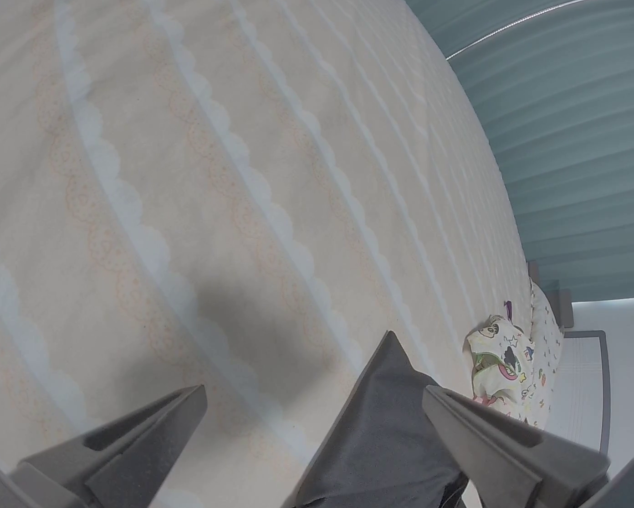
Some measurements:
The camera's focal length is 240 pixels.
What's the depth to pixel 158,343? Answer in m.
0.098 m

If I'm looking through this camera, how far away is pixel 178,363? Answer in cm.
10.2 cm

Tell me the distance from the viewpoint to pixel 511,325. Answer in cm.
36.4 cm

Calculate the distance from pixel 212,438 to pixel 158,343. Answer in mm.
62 mm

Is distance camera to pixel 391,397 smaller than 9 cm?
no

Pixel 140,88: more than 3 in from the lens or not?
yes

